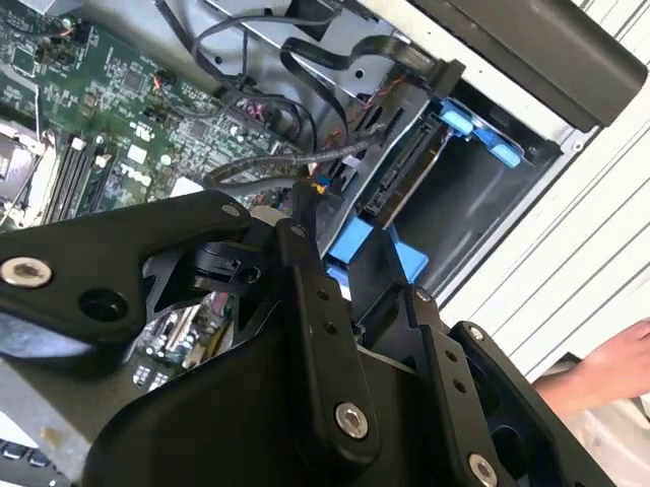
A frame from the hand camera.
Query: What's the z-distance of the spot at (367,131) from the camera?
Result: 24.1 centimetres
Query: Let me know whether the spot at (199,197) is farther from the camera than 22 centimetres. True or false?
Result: false
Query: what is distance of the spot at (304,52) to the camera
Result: 19.2 centimetres
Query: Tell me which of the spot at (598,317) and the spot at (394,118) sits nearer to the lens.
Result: the spot at (394,118)
